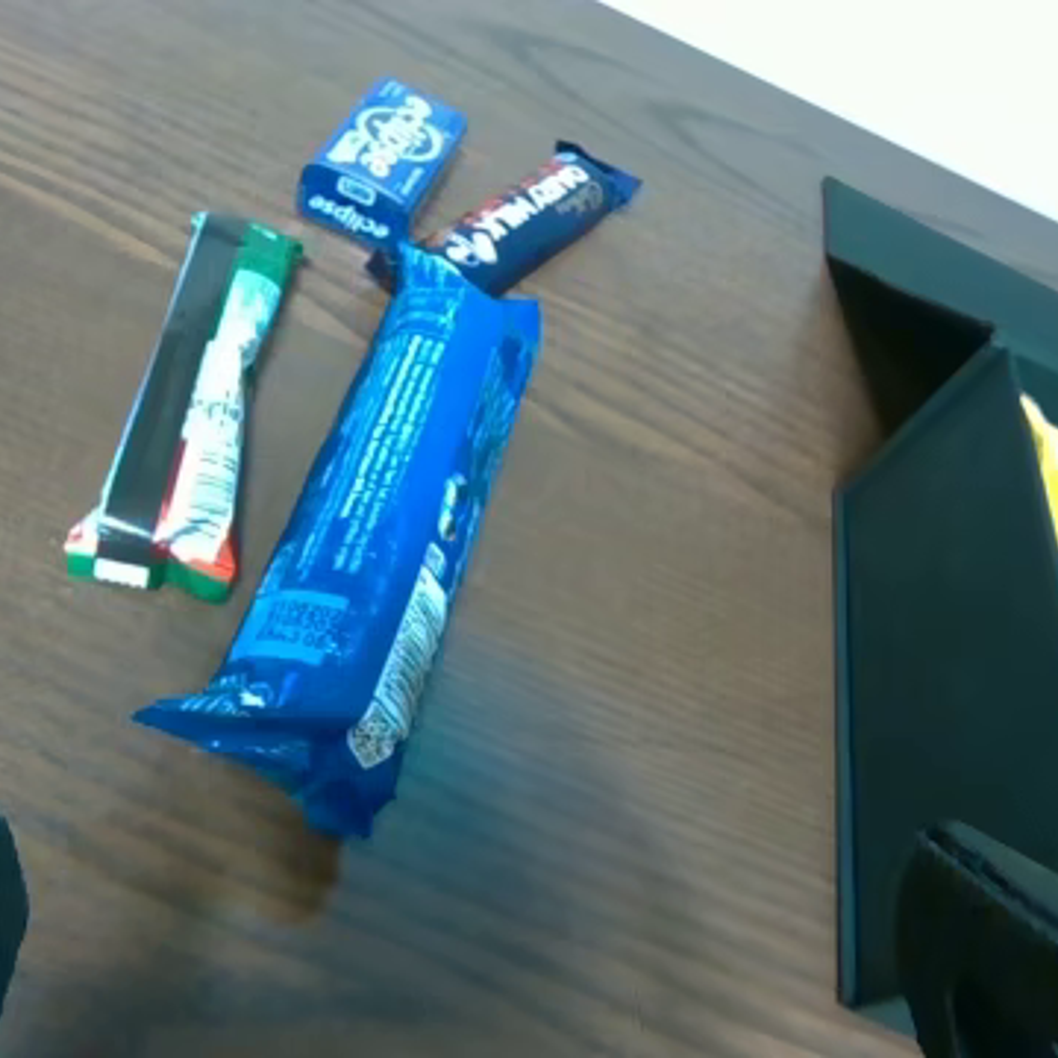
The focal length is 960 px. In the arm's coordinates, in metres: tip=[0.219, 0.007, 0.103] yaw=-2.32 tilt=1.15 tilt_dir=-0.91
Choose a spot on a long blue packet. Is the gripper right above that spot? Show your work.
Long blue packet: pixel (304, 709)
Spot straight below the gripper: below the picture
Gap right in the picture ~ -0.002 m
Gap up in the picture ~ 0.055 m
Picture right, in the arm's axes = (cos(yaw), sin(yaw)) = (cos(-2.32), sin(-2.32)) = (-0.681, -0.732)
Picture up, in the arm's axes = (-sin(yaw), cos(yaw)) = (0.732, -0.681)
Move = gap right * picture right + gap up * picture up = -0.002 * (-0.681, -0.732) + 0.055 * (0.732, -0.681) = (0.042, -0.036) m
New position = tip + move = (0.219, 0.007) + (0.042, -0.036) = (0.261, -0.029) m
Distance to move = sqrt(0.042**2 + (-0.036)**2) = 0.055 m
Lined up (within 0.02 m)? 0.055 >= 0.02, so no
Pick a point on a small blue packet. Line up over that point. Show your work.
Small blue packet: pixel (368, 177)
Spot straight below the gripper: below the picture
Gap right in the picture ~ 0.001 m
Gap up in the picture ~ 0.262 m
Picture right, in the arm's axes = (cos(yaw), sin(yaw)) = (cos(-2.32), sin(-2.32)) = (-0.681, -0.732)
Picture up, in the arm's axes = (-sin(yaw), cos(yaw)) = (0.732, -0.681)
Move = gap right * picture right + gap up * picture up = 0.001 * (-0.681, -0.732) + 0.262 * (0.732, -0.681) = (0.191, -0.179) m
New position = tip + move = (0.219, 0.007) + (0.191, -0.179) = (0.410, -0.172) m
Distance to move = sqrt(0.191**2 + (-0.179)**2) = 0.262 m
Lined up already (within 0.02 m)? 0.262 >= 0.02, so no
